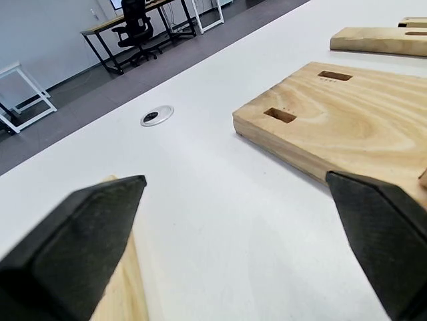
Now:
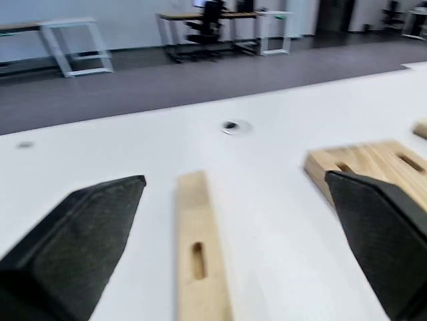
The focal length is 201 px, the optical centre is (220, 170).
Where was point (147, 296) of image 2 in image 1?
hidden
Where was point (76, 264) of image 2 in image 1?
on the gripper
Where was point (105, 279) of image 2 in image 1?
on the gripper
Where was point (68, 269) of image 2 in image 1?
on the gripper
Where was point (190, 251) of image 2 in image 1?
hidden
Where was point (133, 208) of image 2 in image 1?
on the gripper
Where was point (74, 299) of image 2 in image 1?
on the gripper
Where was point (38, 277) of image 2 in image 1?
on the gripper
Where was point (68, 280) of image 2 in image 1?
on the gripper
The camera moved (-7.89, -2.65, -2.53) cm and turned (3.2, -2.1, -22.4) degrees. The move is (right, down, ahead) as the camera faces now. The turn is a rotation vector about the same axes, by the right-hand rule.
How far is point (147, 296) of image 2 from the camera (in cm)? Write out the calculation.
In image 1: hidden, so can't triangulate
Estimated depth ≈ 17.3 cm
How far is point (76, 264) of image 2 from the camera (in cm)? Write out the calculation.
In image 1: it moves with the camera, so can't triangulate
Estimated depth ≈ 5.6 cm
